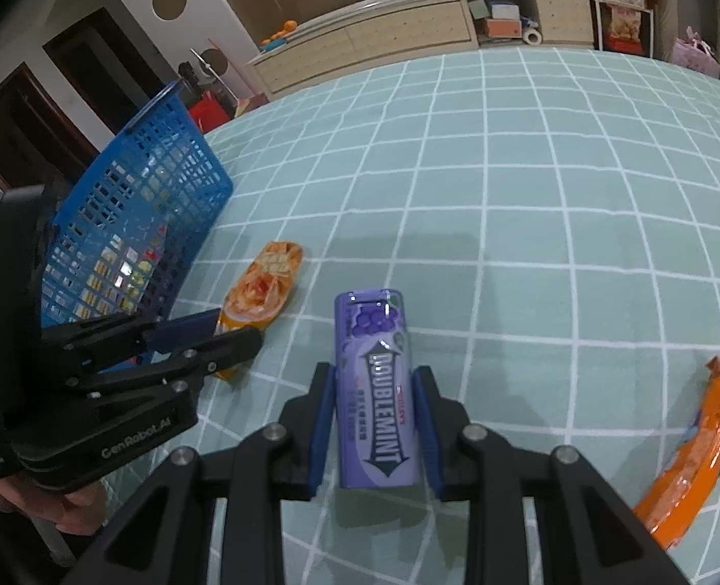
1. Is the spot at pixel (574,81) or is the spot at pixel (526,421) the farther one from the camera?
spot at pixel (574,81)
2. Please report the distance between the lens and the spot at pixel (583,144). Answer in metres. Digits only.
0.146
3. Depth ordering question: the spot at pixel (211,433) in front of the spot at pixel (561,240) relative to the camera?
No.
4. Can you tell if the spot at pixel (456,140) is more than 0.1 m away from the camera?
Yes.
5. Depth to the spot at pixel (404,523), please. Answer in metres. Digits only.
0.097
6. How far is it from the spot at pixel (561,240) over to the spot at pixel (526,421), in metres? Digits only.
0.086
